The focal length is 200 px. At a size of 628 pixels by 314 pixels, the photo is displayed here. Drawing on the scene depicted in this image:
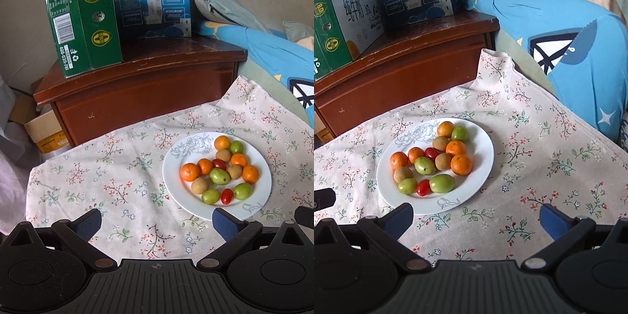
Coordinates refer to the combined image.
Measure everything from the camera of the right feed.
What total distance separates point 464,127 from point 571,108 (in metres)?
0.182

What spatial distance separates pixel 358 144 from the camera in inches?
16.58

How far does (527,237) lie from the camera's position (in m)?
0.234

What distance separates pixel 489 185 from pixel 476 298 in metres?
0.251

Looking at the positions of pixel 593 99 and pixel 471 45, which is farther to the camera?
pixel 471 45

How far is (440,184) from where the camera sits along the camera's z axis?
0.283 m

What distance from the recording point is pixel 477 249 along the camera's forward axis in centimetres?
23.6

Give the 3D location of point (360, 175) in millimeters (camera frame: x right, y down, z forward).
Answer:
(-219, 36, 356)

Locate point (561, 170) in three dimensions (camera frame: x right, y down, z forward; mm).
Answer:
(140, 21, 290)

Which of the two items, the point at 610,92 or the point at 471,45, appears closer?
the point at 610,92

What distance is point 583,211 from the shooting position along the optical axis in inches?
9.38

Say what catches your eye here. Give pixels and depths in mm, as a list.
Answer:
- blue cushion [581, 55]: 182 mm
- white plate [478, 171]: 304 mm

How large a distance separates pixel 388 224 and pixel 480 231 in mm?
179

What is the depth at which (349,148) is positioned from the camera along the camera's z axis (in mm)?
418

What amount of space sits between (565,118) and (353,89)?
0.435 meters

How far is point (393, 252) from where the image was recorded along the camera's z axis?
61 millimetres

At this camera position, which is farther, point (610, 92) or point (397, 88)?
point (397, 88)

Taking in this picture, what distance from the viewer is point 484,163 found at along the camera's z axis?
31.1 centimetres
